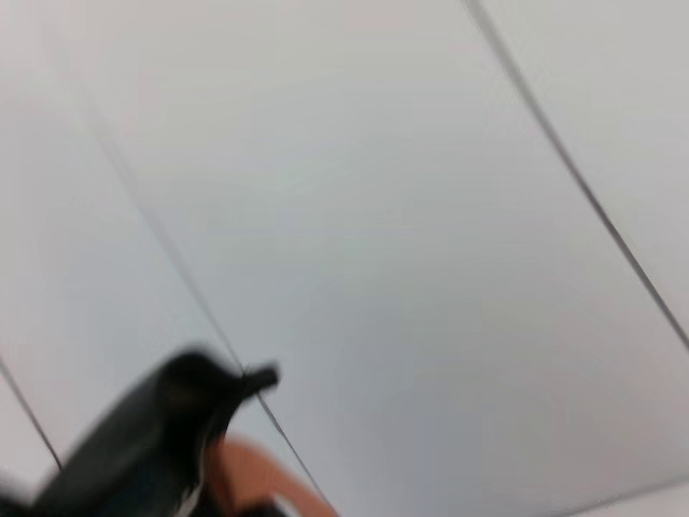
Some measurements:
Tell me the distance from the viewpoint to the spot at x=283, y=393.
About 63.8 cm

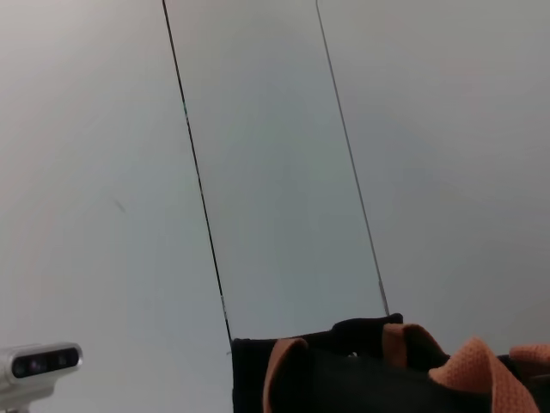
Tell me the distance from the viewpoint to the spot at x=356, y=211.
About 67.5 cm

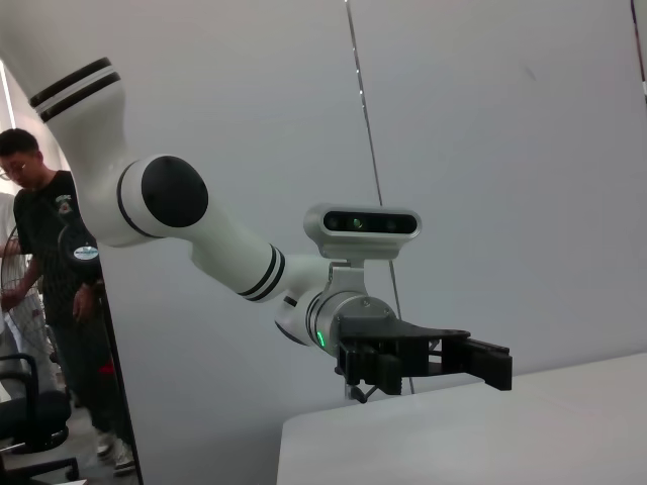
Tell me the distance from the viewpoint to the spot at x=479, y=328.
About 88.4 cm

